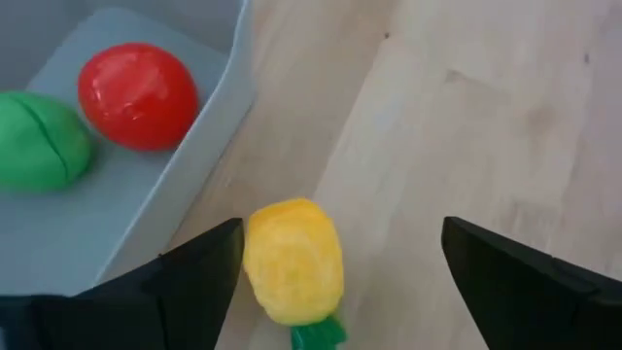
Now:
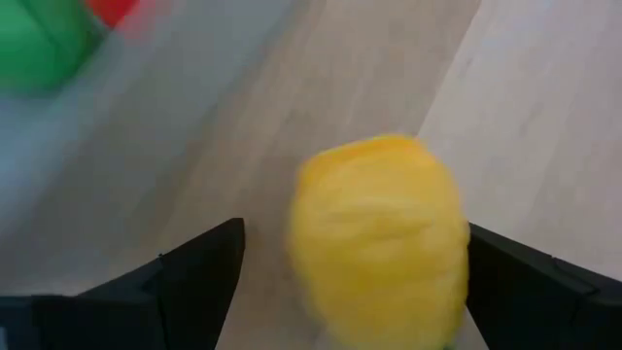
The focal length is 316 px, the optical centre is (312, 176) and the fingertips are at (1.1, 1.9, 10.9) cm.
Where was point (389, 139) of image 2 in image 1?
[295, 201]
